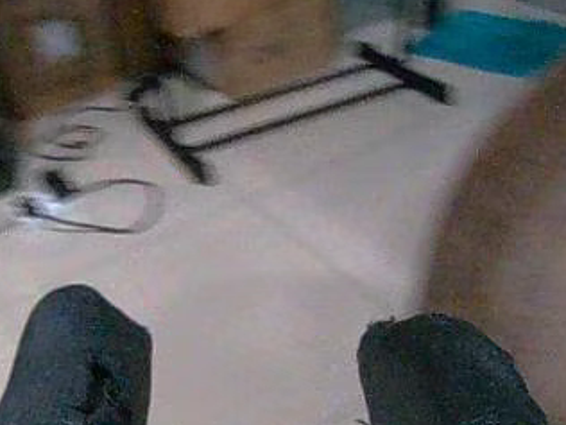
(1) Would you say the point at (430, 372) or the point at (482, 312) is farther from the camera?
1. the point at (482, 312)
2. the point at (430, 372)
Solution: 1
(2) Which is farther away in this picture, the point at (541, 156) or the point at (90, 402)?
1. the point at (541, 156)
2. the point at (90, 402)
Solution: 1
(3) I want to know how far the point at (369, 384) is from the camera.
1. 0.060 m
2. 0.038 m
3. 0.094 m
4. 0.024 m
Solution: 3
